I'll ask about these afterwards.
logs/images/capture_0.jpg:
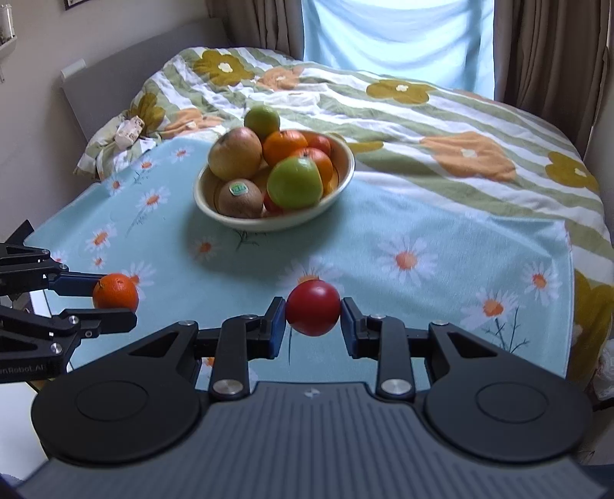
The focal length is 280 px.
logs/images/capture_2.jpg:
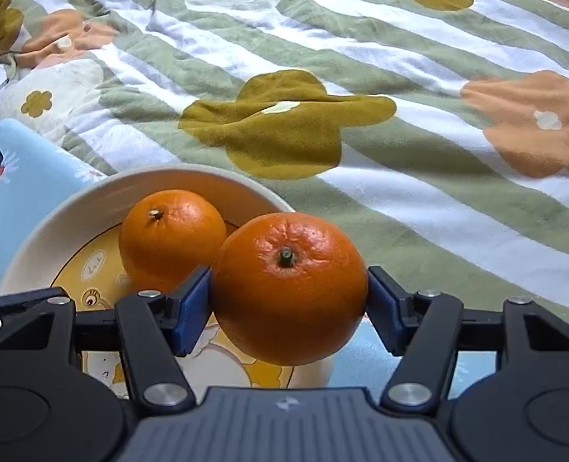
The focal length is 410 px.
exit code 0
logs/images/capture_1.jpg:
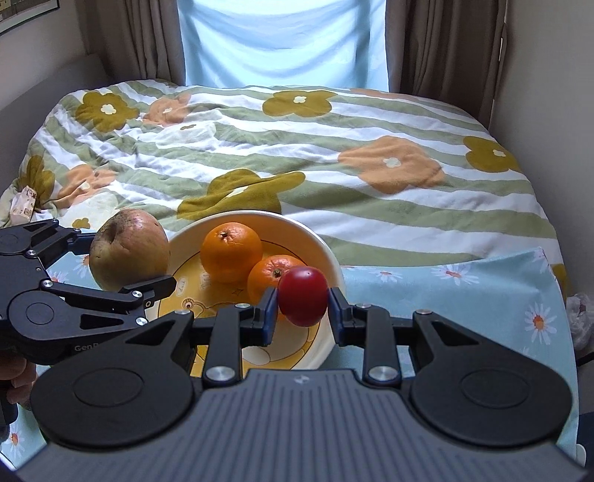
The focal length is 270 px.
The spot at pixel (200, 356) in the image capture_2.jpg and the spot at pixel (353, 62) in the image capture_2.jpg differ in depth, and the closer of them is the spot at pixel (200, 356) in the image capture_2.jpg.
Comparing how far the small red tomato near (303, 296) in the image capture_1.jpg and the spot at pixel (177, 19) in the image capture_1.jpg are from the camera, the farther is the spot at pixel (177, 19) in the image capture_1.jpg.
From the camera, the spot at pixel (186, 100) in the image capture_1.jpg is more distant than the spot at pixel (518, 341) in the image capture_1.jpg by 33.3 inches.
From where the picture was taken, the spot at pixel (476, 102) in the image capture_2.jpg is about 22.2 inches away.
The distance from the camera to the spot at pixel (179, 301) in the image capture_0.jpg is 10.4 inches.
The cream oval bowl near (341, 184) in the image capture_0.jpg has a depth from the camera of 12.0 inches.
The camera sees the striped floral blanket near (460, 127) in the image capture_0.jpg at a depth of 31.0 inches.
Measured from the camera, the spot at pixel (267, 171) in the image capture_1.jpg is 28.3 inches away.
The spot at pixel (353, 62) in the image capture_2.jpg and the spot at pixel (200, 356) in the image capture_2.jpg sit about 22.6 inches from each other.
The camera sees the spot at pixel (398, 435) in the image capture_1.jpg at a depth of 1.5 inches.
